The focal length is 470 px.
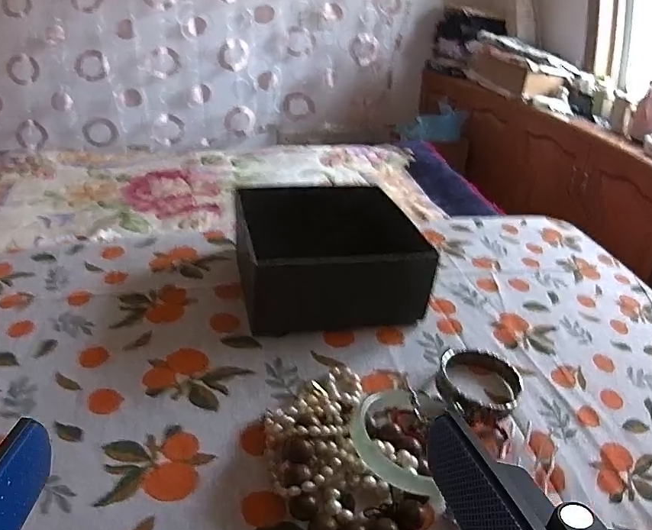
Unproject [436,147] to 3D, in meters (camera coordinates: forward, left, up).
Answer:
(1.975, -0.493, 0.510)

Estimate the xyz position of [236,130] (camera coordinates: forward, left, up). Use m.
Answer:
(2.153, 0.412, 0.643)

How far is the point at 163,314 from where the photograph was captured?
319 millimetres

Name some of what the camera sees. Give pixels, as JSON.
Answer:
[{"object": "black box", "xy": [337, 257]}]

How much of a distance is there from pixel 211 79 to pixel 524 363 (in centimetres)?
201.8

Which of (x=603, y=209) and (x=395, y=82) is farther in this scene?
(x=395, y=82)

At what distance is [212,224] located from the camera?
40.61 inches

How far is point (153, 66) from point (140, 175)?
91.1cm

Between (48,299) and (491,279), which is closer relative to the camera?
(48,299)

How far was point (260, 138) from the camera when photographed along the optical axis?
7.246ft

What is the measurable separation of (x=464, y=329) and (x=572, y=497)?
153 millimetres

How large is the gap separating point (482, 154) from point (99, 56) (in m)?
1.730

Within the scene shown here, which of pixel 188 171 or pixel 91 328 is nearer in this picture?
pixel 91 328

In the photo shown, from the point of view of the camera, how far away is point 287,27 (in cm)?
197.0

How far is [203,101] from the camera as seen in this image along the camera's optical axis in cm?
202.9

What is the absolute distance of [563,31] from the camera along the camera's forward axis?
1804mm

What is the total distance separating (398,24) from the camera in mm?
2096

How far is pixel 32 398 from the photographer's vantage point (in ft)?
0.763
